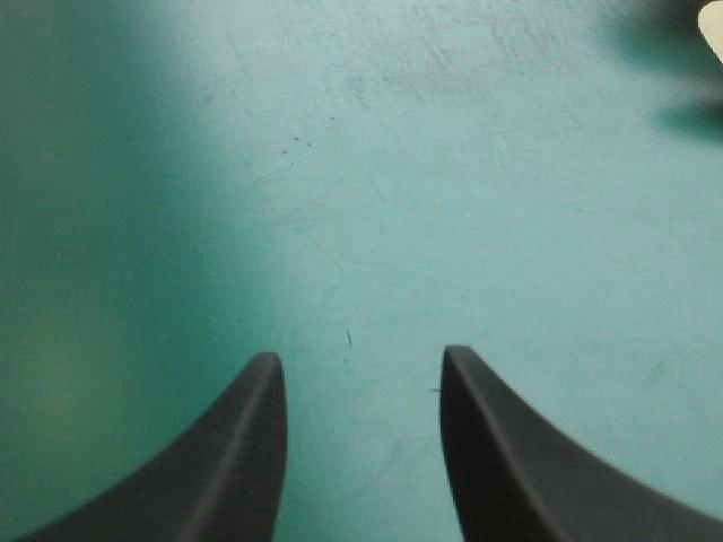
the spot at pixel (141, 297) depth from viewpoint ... 30.2 centimeters
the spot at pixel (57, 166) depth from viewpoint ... 36.6 centimeters
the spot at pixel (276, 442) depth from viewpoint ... 10.6 centimeters
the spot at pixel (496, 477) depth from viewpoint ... 7.8 centimeters
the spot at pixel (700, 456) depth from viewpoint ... 23.7 centimeters
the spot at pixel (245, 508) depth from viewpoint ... 8.5 centimeters
